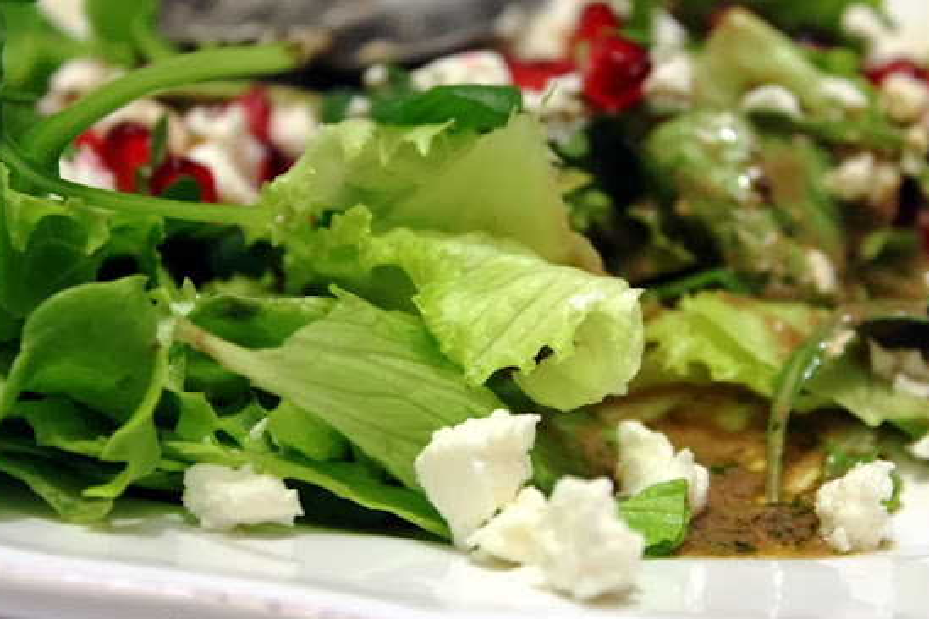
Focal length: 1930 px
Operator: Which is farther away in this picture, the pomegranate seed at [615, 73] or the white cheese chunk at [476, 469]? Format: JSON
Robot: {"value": "pomegranate seed"}
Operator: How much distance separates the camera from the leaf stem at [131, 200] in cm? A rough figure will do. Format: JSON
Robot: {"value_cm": 25}
